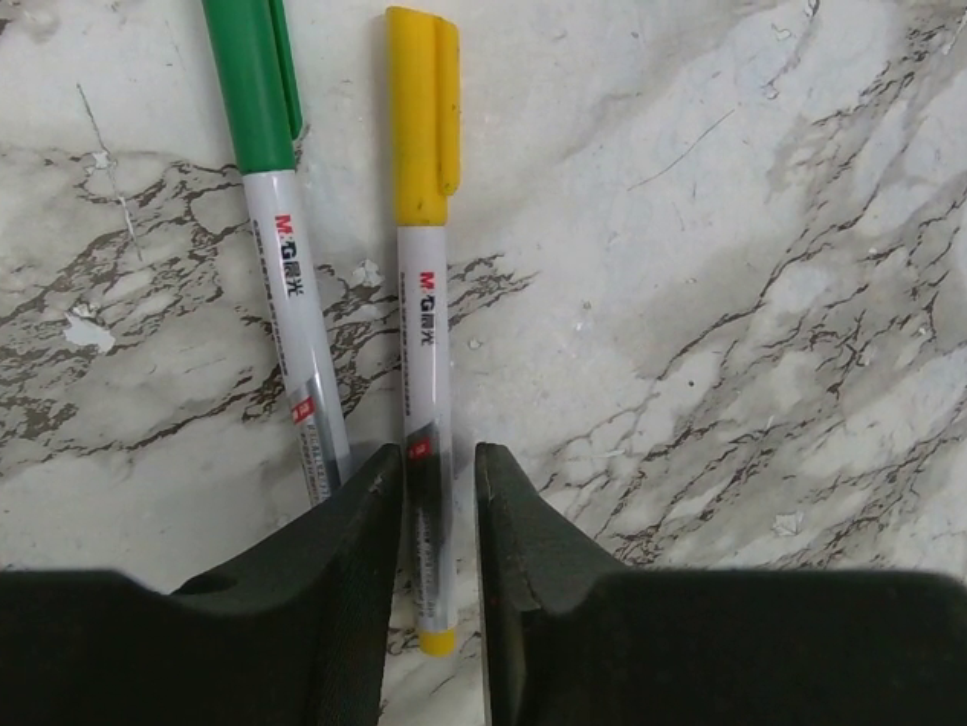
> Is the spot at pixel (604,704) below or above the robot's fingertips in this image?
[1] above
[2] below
2
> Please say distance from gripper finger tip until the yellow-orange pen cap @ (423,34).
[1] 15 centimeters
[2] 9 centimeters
2
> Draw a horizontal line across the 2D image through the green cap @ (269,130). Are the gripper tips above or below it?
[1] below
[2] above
1
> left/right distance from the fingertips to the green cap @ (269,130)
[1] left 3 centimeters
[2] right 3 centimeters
1
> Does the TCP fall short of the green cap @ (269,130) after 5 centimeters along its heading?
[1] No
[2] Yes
1
